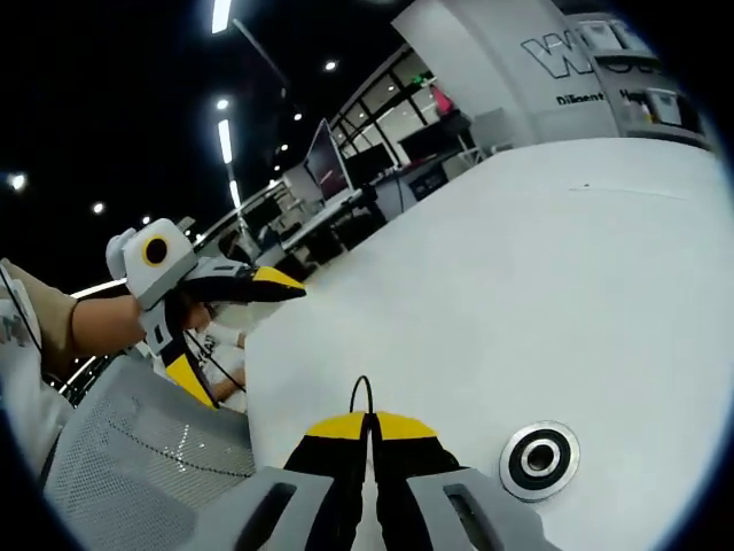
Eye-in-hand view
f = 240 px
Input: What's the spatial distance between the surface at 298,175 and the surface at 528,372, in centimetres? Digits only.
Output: 494.3
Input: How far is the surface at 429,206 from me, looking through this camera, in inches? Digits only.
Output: 22.9
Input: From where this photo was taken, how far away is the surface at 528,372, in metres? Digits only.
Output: 0.129
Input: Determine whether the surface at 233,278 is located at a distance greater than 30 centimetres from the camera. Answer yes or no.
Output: No.
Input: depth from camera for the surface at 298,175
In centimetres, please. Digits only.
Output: 422.5
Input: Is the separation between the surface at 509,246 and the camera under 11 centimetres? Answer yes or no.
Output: No.
